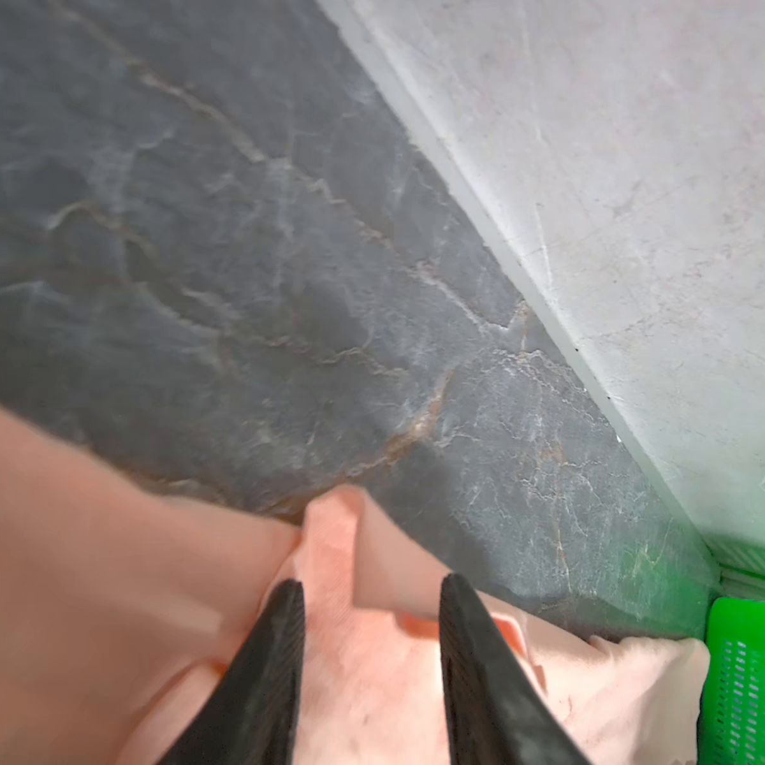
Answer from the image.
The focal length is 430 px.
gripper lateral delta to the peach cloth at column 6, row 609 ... left by 6 centimeters
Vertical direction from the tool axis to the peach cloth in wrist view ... up
